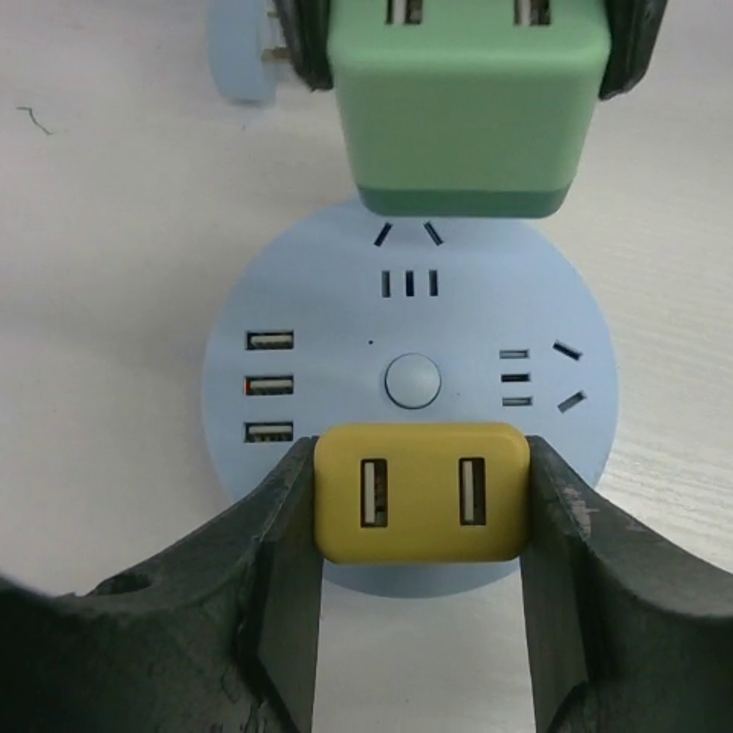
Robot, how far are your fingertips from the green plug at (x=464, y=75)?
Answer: 83mm
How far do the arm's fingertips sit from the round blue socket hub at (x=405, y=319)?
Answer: 45mm
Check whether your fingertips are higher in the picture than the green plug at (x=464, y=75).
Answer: no
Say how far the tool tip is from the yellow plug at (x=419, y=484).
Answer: 28mm
